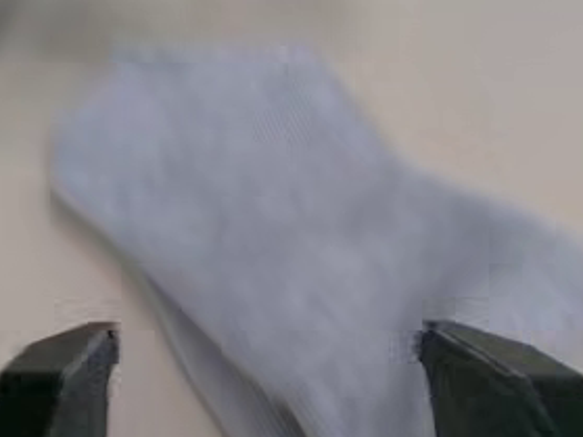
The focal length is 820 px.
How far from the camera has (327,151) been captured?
25.8 centimetres

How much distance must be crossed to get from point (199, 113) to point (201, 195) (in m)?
0.04

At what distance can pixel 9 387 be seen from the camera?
0.07 metres

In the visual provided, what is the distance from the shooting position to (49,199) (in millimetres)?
262

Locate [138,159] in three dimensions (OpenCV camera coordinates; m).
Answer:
(-0.049, -0.018, 0.261)

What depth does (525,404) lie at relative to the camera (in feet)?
0.24

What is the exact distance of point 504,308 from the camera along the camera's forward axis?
0.661 feet

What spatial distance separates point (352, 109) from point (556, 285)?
95 millimetres

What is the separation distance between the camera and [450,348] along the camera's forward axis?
94mm

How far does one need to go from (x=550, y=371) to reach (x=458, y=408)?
1.4 centimetres

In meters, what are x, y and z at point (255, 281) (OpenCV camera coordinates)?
(-0.010, 0.017, 0.221)

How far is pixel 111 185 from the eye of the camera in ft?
0.83

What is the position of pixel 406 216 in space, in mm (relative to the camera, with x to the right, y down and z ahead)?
(31, 0, 232)

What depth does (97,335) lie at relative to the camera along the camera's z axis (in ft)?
0.33

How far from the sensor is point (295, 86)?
0.931 ft
